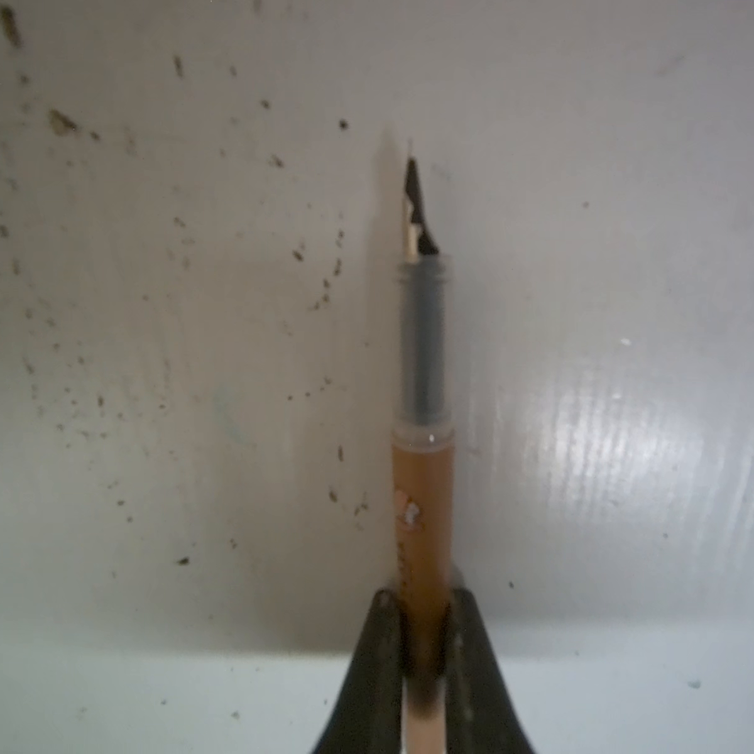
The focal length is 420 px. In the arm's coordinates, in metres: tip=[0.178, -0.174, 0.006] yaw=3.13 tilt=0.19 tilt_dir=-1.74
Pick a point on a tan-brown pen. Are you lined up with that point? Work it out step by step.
Tan-brown pen: at (423, 433)
Where the gripper would land: (421, 619)
Error right in the picture ≈ 0.000 m
Error up in the picture ≈ 0.043 m
Picture right, in the arm's axes = (cos(yaw), sin(yaw)) = (cos(3.13), sin(3.13)) = (-1.000, 0.012)
Picture up, in the arm's axes = (-sin(yaw), cos(yaw)) = (-0.012, -1.000)
Move = error right × picture right + error up × picture up = 0.000 × (-1.000, 0.012) + 0.043 × (-0.012, -1.000) = (-0.001, -0.043) m
Target = tip + move = (0.178, -0.174) + (-0.001, -0.043) = (0.177, -0.217) m
Length of the move = √((-0.001)² + (-0.043)²) = 0.043 m
Lined up (within 0.02 m)? 0.043 ≥ 0.02, so no
